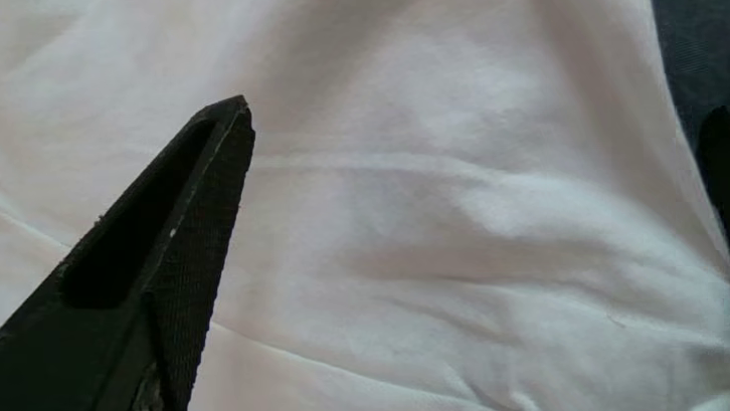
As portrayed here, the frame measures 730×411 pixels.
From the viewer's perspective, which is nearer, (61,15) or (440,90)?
(440,90)

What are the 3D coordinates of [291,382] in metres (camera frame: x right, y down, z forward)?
(-0.017, 0.041, 0.156)

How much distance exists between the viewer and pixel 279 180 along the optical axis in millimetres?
156

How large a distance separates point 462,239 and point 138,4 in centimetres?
11.5

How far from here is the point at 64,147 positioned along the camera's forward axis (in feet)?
0.622

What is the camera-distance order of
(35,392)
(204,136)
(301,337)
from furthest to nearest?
(301,337)
(204,136)
(35,392)

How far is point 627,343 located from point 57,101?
16.5 centimetres

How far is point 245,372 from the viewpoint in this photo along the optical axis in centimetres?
16.3

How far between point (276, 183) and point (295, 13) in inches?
1.58

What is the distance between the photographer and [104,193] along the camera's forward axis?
183 mm

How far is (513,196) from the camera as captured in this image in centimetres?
12.8

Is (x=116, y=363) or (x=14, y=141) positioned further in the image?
(x=14, y=141)

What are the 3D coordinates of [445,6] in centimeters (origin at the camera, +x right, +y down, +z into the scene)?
(1.8, -4.3, 13.7)

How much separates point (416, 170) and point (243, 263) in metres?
0.050

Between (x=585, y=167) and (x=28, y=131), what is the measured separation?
160 mm

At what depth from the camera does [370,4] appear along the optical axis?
14.2 centimetres

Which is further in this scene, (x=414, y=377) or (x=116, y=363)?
(x=414, y=377)

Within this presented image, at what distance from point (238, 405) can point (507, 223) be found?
0.270 feet

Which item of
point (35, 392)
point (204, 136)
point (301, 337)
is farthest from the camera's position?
point (301, 337)

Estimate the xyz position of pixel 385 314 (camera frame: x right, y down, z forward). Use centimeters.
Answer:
(0.5, 2.3, 14.3)

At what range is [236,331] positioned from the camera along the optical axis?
0.163 meters

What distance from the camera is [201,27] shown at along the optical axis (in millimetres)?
171

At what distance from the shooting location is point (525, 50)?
0.130m
